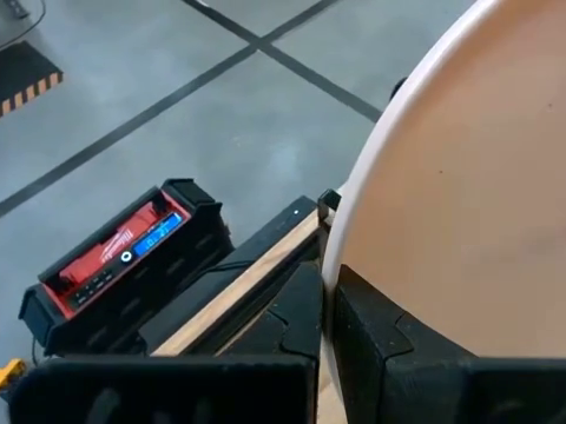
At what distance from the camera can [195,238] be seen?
3.492 ft

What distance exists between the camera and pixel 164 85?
1905 mm

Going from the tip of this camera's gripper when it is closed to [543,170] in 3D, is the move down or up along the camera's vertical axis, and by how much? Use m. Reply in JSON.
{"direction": "up", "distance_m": 0.033}

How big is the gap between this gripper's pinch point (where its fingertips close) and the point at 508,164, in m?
0.063

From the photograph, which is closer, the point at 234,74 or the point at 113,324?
the point at 113,324

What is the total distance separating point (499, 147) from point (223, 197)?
142.9 cm

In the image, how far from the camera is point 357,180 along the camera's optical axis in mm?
95

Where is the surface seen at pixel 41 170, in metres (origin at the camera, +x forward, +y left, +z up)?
(1.666, 1.039, 0.180)

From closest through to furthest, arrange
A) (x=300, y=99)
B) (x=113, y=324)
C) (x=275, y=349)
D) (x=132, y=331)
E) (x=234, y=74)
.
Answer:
(x=275, y=349) < (x=113, y=324) < (x=132, y=331) < (x=300, y=99) < (x=234, y=74)

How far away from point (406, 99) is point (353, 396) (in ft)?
0.226

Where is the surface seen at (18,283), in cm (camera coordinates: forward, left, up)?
(137.2, 94.2, -25.4)

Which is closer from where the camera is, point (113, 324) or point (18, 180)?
point (113, 324)

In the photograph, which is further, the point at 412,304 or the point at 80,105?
the point at 80,105

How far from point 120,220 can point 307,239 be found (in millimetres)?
714

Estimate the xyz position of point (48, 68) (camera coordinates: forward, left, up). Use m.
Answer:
(2.002, 1.212, 0.743)

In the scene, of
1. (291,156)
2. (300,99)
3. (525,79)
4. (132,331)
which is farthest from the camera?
(300,99)

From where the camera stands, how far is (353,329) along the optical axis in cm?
7.6

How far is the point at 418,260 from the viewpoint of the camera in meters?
0.114

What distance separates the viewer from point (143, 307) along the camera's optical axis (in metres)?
1.049

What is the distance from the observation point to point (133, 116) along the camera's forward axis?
1.800m

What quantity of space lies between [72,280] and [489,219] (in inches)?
39.35

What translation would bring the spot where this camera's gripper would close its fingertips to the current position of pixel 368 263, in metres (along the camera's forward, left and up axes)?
(0.002, -0.012, 0.005)

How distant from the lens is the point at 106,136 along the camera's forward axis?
174.6cm

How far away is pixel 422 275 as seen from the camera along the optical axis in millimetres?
116

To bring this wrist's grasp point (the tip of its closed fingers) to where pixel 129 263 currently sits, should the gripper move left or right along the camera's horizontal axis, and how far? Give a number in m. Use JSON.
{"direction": "left", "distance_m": 0.390}

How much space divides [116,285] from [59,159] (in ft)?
3.405

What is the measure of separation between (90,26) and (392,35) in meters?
1.708
